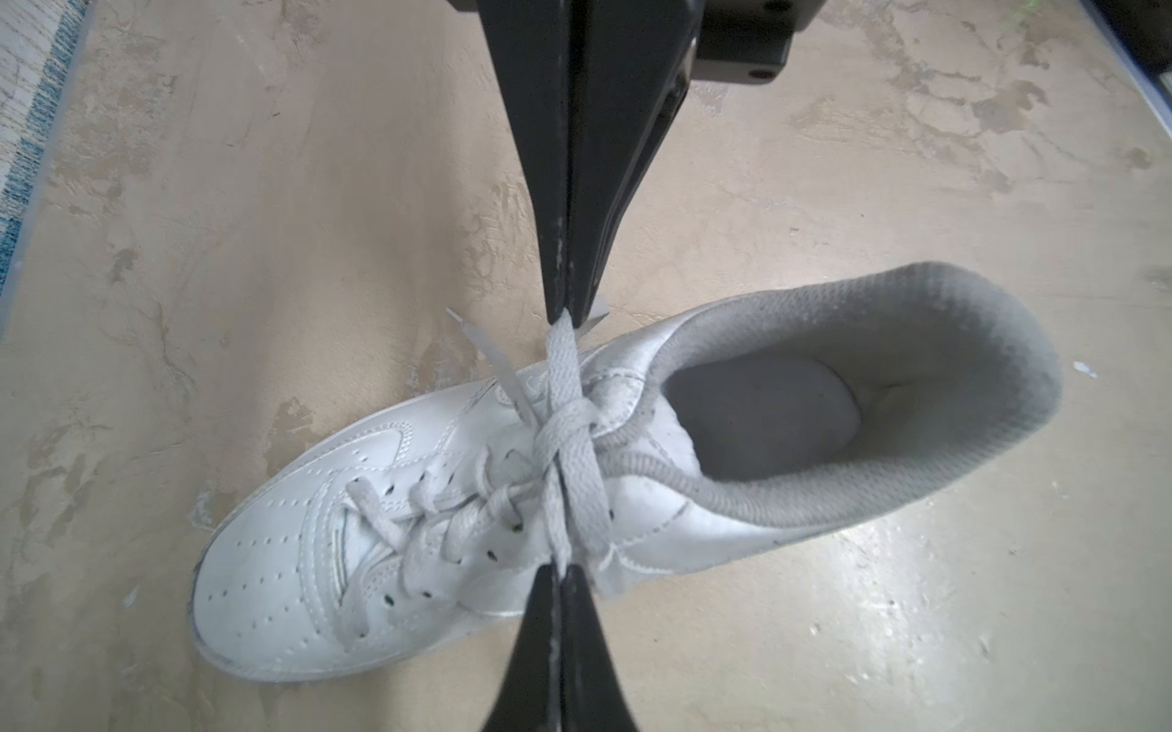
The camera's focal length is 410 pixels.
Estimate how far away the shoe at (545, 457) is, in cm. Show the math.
Actual size ≈ 26.6 cm
Edge pixels: (200, 560), (1030, 314)
Size in pixels = √((1030 - 200)² + (560 - 314)²) = 866 px
Distance = focal length × actual size / size in pixels = 410 × 26.6 / 866 = 12.6 cm
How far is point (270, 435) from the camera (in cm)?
22.0
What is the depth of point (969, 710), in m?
0.17
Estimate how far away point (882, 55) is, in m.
0.27
